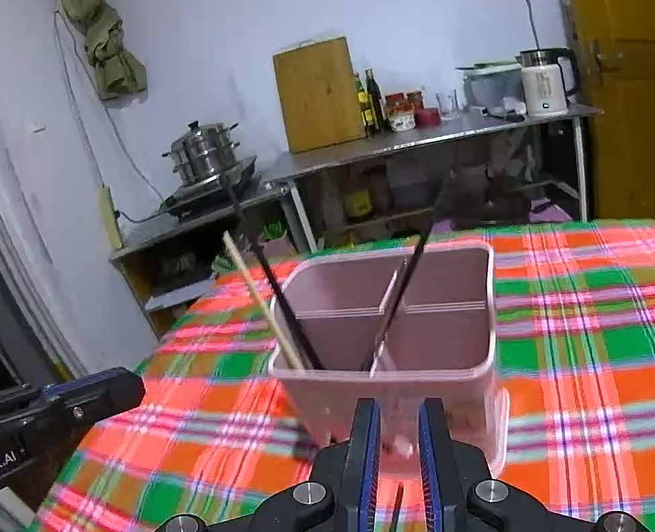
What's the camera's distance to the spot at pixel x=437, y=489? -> 0.075 metres
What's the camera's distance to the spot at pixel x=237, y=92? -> 1.653 metres
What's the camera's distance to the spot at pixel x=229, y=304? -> 0.645 metres
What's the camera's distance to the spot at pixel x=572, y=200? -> 1.393 metres
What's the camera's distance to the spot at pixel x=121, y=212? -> 1.546 metres
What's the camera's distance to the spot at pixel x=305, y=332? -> 0.300 metres
